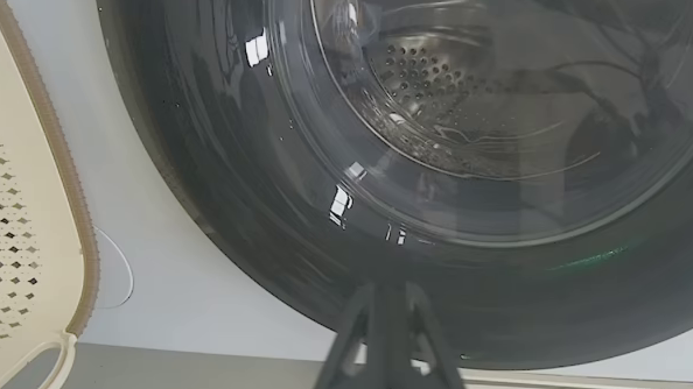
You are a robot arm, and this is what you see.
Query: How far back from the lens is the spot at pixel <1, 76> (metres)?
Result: 0.417 metres
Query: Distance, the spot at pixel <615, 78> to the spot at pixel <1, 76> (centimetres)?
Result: 41.3 centimetres
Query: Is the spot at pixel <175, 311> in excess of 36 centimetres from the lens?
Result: yes
